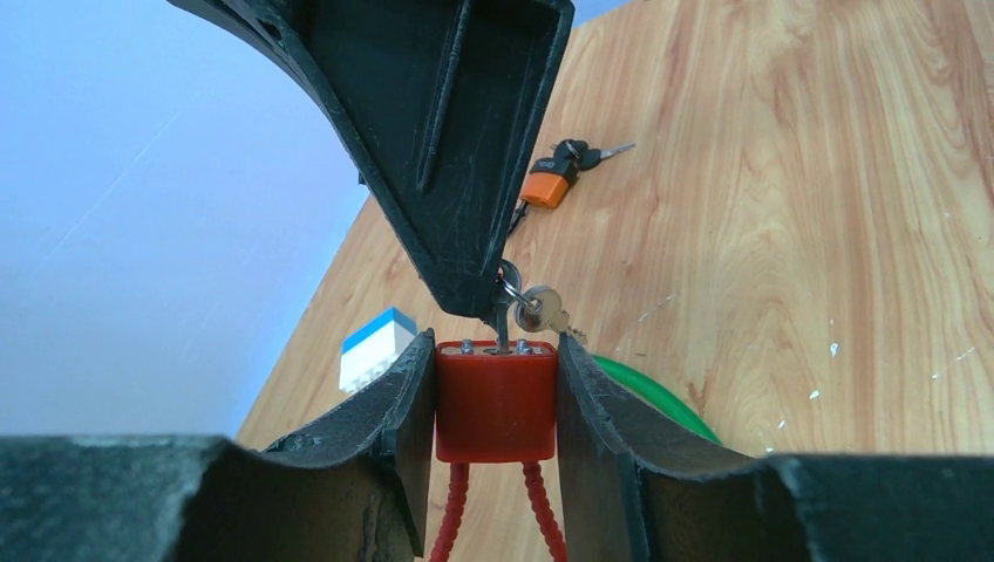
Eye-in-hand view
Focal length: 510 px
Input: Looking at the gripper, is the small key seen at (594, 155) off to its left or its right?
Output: right
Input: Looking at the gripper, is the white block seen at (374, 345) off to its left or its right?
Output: left
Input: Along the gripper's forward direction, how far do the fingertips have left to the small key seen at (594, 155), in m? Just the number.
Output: 0.30
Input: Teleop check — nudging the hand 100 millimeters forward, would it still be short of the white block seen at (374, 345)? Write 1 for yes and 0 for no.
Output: 1
